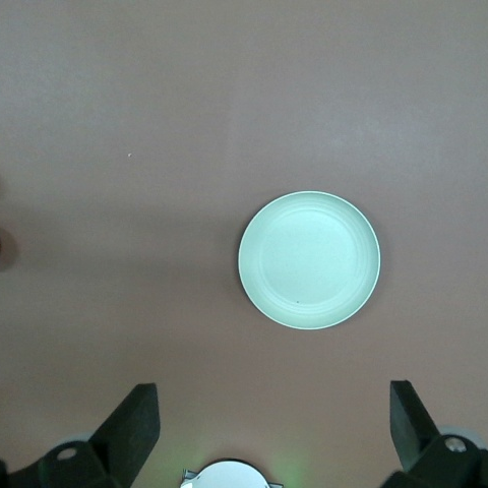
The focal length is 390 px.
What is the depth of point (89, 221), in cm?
63.8
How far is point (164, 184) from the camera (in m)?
0.63
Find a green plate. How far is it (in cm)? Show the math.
Position in the image: (308, 261)
Endpoints: (238, 260), (380, 260)
Size in pixels = 380 - 238 = 142 px
Physical size ~ 22.7 cm
Distance = focal length * physical size / size in pixels = 390 * 22.7 / 142 = 62.3 cm
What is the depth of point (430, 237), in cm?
64.0
